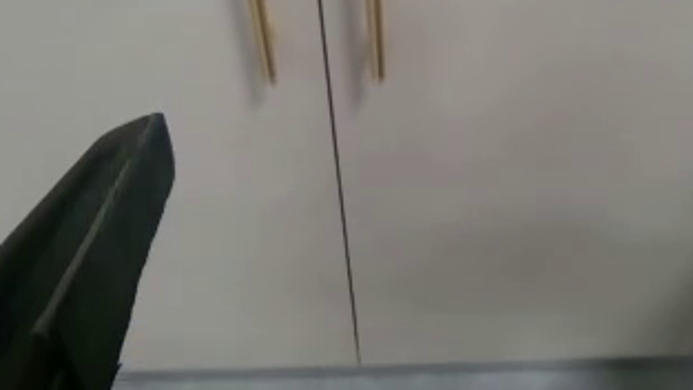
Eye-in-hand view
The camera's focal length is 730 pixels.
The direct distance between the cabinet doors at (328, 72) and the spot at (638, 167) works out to 0.287 m.
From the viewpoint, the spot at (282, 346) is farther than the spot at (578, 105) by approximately 0.304 m.
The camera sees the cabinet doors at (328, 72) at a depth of 0.570 m.
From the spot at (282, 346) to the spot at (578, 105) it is 0.479 m.
